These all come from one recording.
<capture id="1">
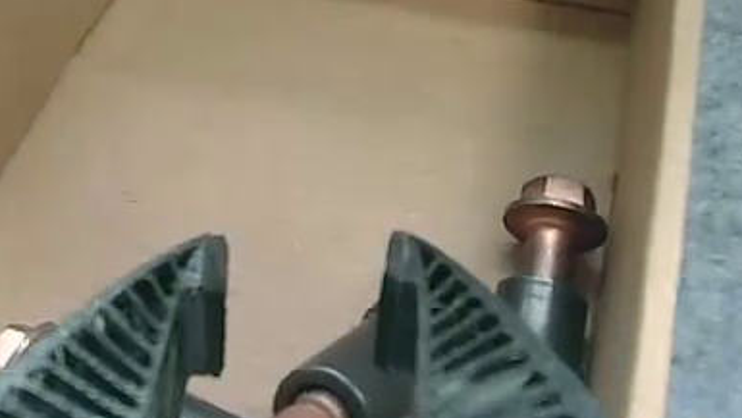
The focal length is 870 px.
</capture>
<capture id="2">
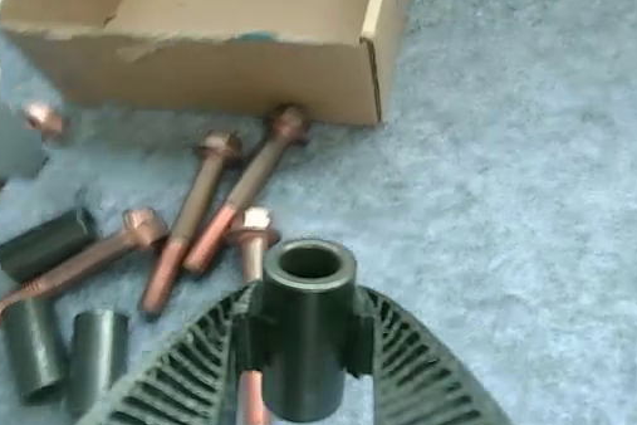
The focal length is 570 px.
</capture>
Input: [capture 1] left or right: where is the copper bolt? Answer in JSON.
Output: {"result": "right"}
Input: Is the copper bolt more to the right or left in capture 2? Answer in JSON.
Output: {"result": "left"}
